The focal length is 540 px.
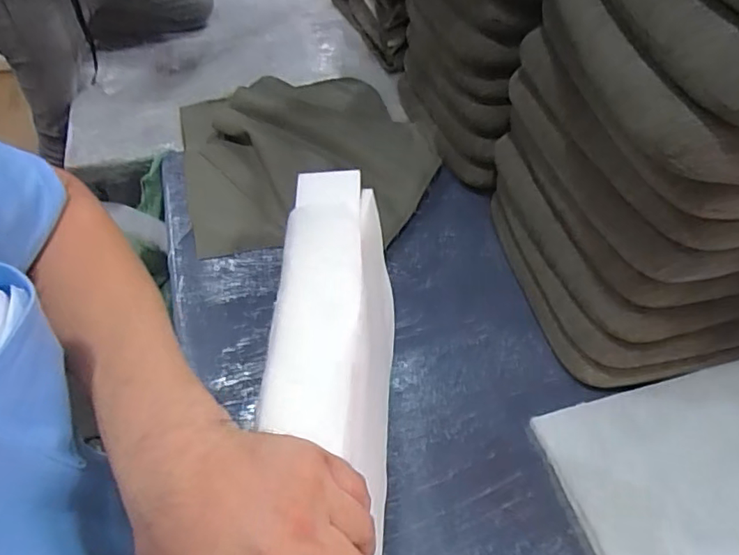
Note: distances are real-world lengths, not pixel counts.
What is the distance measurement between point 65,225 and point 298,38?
1.273 m

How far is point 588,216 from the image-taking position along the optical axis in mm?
768

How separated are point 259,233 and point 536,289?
0.511 metres

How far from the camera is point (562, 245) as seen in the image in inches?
33.21

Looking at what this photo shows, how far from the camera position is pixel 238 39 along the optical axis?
1.487m

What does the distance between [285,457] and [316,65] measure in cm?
128.8

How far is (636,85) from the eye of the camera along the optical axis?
55.2 centimetres

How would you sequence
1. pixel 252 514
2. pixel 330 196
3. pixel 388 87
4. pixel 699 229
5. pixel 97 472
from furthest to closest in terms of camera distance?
pixel 388 87 → pixel 699 229 → pixel 330 196 → pixel 97 472 → pixel 252 514

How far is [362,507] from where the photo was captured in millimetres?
317

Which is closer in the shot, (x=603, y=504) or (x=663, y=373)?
(x=603, y=504)

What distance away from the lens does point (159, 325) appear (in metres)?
0.360

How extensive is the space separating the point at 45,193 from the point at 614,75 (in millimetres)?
561

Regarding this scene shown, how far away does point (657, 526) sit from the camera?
0.740 metres

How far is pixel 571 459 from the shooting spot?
0.784m

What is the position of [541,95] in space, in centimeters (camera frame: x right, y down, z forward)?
(26.4, -27.9, 83.5)

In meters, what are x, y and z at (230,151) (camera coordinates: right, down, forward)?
(-0.296, -0.268, 1.158)

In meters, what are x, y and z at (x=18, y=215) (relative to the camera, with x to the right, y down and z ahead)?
(-0.218, -0.038, 0.337)

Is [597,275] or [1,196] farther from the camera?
[597,275]

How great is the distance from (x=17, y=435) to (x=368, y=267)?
294mm

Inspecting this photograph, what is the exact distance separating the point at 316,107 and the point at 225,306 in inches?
22.31

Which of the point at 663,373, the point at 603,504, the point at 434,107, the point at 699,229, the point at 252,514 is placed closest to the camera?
the point at 252,514

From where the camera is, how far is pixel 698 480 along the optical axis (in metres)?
0.775

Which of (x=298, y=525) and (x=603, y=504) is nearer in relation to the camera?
(x=298, y=525)
